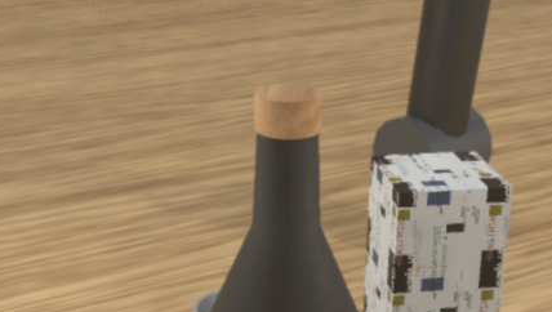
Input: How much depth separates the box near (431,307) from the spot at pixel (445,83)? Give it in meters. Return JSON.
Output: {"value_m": 0.319}
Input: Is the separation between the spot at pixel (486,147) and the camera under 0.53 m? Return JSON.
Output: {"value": false}
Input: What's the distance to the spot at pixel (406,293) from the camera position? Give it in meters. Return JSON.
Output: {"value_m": 0.659}
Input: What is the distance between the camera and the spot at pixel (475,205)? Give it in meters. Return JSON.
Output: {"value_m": 0.647}
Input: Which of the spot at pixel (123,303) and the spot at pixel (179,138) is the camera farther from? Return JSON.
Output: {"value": "spot at pixel (179,138)"}
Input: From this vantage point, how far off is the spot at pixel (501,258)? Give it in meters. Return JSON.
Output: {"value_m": 0.662}
